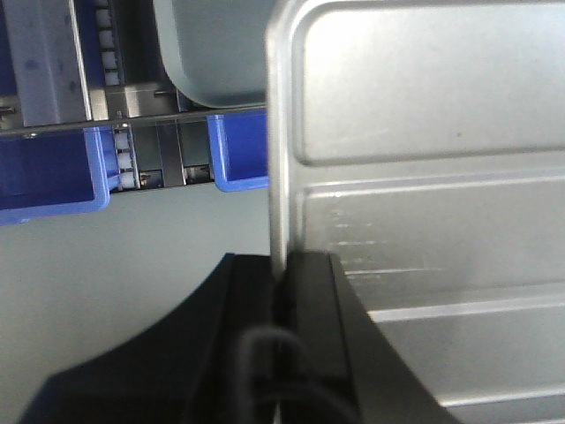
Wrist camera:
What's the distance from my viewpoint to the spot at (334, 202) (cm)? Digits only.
12

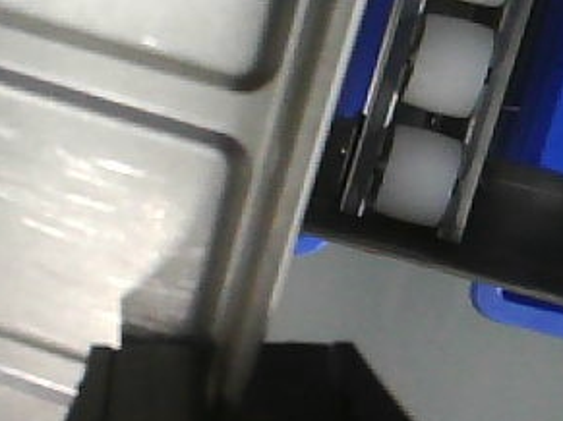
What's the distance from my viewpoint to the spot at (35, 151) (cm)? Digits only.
12

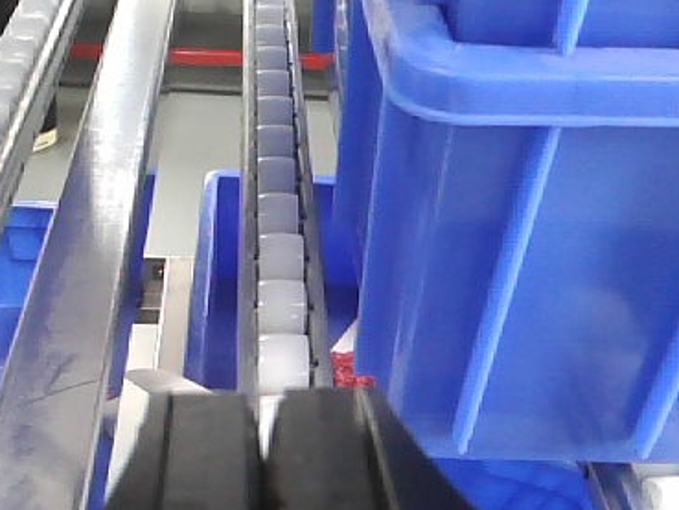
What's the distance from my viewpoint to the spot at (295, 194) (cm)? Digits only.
51

